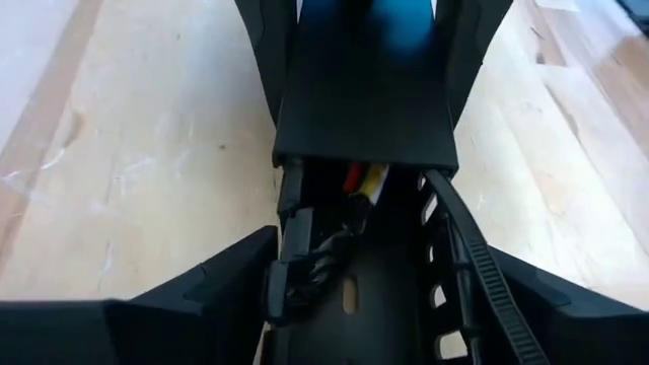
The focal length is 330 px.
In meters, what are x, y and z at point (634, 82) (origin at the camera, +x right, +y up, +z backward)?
(0.223, 0.075, -0.236)

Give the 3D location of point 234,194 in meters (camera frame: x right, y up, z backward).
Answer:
(-0.037, -0.003, -0.133)

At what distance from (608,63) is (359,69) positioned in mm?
248

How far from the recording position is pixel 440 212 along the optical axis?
89mm

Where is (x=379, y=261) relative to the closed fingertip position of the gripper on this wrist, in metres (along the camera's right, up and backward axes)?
(0.008, -0.007, -0.006)

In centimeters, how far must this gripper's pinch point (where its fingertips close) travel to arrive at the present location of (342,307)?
2.2

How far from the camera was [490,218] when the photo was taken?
152mm

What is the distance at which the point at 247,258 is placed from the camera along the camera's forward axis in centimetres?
7.8

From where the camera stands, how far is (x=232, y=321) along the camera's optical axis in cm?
6.9

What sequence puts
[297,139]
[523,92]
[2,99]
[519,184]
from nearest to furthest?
1. [297,139]
2. [2,99]
3. [519,184]
4. [523,92]

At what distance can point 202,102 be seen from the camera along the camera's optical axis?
0.152m

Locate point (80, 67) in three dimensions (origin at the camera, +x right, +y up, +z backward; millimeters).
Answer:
(-112, 54, -147)

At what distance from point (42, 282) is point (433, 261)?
124 mm

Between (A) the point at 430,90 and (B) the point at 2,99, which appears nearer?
(A) the point at 430,90

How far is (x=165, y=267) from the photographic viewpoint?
11.4cm

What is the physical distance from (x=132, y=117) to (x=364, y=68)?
0.102 metres

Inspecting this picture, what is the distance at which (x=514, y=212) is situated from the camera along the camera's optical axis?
0.157 metres

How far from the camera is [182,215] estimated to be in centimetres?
12.4

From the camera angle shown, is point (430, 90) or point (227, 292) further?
point (430, 90)

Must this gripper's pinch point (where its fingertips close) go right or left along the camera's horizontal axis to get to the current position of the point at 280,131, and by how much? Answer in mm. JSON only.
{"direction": "left", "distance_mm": 23}

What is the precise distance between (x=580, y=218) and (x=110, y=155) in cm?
21.8

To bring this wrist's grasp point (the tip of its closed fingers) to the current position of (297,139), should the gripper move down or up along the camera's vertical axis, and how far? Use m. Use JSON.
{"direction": "up", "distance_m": 0.032}

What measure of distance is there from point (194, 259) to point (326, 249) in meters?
0.054

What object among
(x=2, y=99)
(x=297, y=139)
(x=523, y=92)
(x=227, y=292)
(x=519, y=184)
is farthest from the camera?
(x=523, y=92)

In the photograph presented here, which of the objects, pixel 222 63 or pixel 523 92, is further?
pixel 523 92

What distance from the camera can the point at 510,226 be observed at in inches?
5.99
